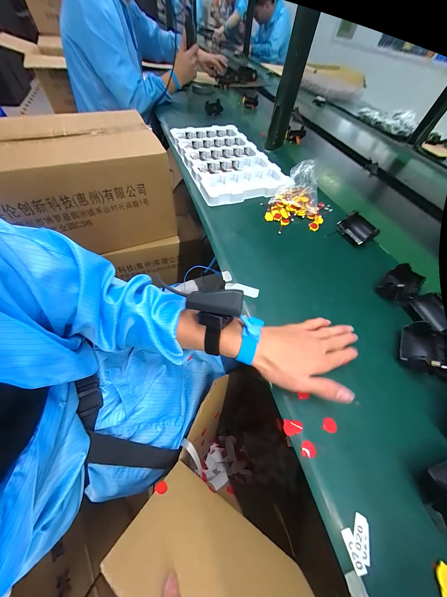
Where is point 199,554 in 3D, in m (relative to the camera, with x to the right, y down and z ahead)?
(-0.028, 0.303, 0.234)

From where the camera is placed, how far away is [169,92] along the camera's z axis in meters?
0.870

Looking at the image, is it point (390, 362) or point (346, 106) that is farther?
point (346, 106)

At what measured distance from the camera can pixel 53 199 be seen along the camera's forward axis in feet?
1.562

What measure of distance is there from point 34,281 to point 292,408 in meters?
0.323

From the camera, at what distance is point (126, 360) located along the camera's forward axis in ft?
1.139

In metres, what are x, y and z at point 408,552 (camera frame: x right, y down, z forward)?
(0.183, 0.251, 0.195)

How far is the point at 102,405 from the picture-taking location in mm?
285

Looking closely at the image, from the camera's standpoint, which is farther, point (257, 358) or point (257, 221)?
point (257, 221)

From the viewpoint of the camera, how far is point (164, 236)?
0.711 metres

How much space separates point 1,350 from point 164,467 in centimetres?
31.0

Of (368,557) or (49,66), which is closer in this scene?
(368,557)

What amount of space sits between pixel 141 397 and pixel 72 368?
0.404 ft

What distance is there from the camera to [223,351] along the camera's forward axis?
0.252m

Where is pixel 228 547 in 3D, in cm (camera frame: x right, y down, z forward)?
(0.6, 31.3, 24.8)

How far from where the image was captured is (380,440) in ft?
0.799

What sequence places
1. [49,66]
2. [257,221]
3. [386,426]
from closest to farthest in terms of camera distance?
[386,426] < [257,221] < [49,66]

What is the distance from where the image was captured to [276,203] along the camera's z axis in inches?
18.73

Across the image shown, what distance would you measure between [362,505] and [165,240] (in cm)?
74.0

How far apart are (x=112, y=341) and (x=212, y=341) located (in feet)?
0.453

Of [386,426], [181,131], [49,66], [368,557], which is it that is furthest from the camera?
[49,66]

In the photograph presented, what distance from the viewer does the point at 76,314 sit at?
0.239m

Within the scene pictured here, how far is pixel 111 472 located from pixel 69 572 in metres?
0.182
